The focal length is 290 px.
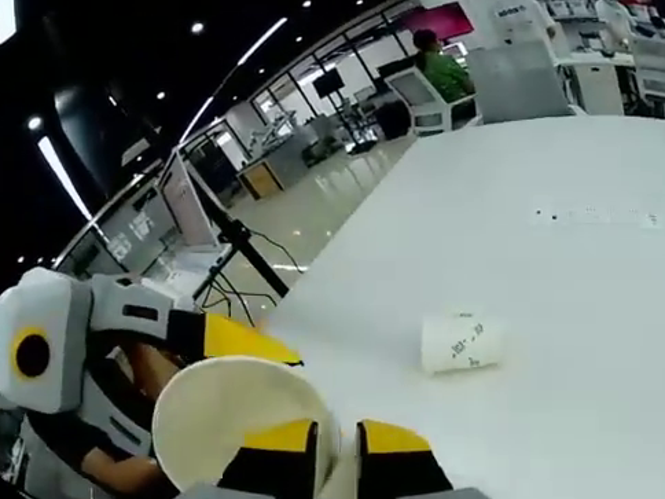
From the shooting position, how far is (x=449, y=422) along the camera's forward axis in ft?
0.80

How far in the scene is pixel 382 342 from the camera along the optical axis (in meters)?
0.39

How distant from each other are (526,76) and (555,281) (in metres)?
1.23

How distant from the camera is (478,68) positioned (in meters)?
1.09

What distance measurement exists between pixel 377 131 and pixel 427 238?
4332mm

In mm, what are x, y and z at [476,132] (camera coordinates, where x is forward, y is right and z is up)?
(858, 492, 419)

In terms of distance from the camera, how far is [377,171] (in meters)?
3.30

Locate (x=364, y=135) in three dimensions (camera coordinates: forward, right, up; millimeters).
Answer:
(4680, 545, 1973)

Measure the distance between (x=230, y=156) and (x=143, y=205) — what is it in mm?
2125

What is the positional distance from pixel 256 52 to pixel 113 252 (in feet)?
15.44

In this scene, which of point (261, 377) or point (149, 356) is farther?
point (149, 356)

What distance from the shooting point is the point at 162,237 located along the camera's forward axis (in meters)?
5.23

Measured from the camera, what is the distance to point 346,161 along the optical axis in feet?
14.45

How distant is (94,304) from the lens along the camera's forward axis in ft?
0.42

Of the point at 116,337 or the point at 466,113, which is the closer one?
the point at 116,337

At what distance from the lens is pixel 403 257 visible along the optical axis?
1.707ft

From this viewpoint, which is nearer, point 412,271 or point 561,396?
point 561,396
